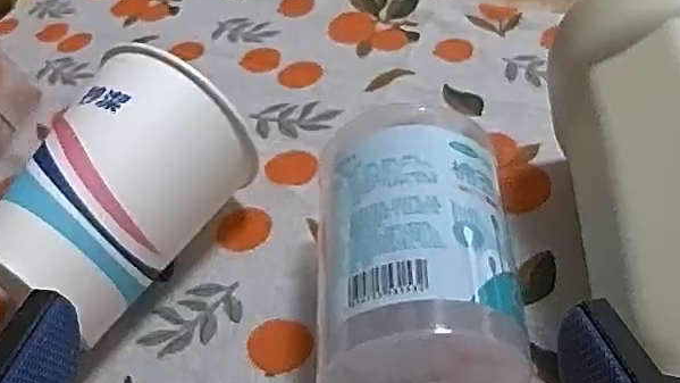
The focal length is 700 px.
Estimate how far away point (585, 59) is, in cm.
19.9
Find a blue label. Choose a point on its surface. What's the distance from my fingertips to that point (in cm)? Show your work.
Where the fingertips would meet: at (324, 303), depth ≈ 12.9 cm
Blue label: at (416, 201), depth ≈ 17.7 cm
Forward = object depth - fingertip depth = 17.7 - 12.9 = 4.8 cm
Right of the fingertips ≈ 2.4 cm
Down from the fingertips ≈ -1.3 cm
Straight-line distance = sqrt(forward^2 + right^2 + down^2) = sqrt(4.8^2 + 2.4^2 + (-1.3)^2) = 5.5 cm
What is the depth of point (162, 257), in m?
0.214
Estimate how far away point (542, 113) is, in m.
0.282
